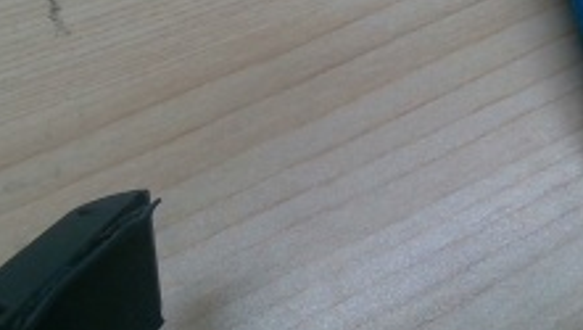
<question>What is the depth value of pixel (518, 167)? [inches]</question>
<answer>I'd estimate 4.9 in.</answer>
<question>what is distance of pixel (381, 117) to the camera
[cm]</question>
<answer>The depth is 13.3 cm.</answer>
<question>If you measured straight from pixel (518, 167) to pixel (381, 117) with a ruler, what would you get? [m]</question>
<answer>Looks like 0.033 m.</answer>
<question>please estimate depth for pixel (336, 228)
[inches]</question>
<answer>It's 4.7 in away.</answer>
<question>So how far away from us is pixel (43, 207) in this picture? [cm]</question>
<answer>It's about 12.8 cm away.</answer>
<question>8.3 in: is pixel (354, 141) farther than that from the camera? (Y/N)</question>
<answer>N</answer>
